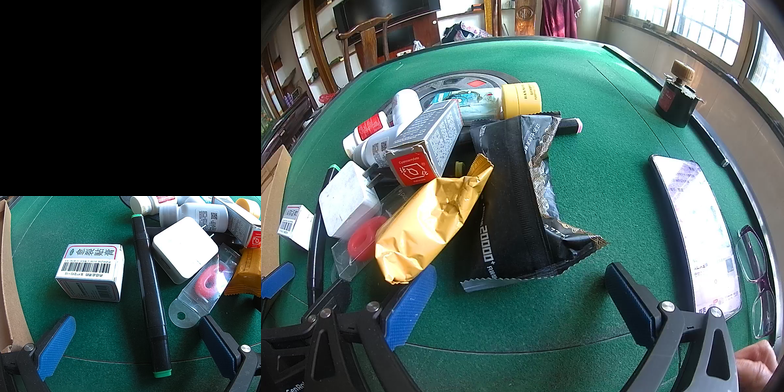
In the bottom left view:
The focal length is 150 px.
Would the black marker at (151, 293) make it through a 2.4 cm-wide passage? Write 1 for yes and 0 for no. 1
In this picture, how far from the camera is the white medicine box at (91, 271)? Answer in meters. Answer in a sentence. From the lens, the white medicine box at (91, 271) is about 0.097 m away.
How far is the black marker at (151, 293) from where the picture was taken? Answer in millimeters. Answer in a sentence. The z-distance from the camera to the black marker at (151, 293) is 105 mm.
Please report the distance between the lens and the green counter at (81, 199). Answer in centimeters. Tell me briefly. The depth of the green counter at (81, 199) is 21.8 cm.
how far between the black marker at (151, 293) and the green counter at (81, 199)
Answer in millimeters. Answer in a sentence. From the black marker at (151, 293) to the green counter at (81, 199) it is 213 mm.
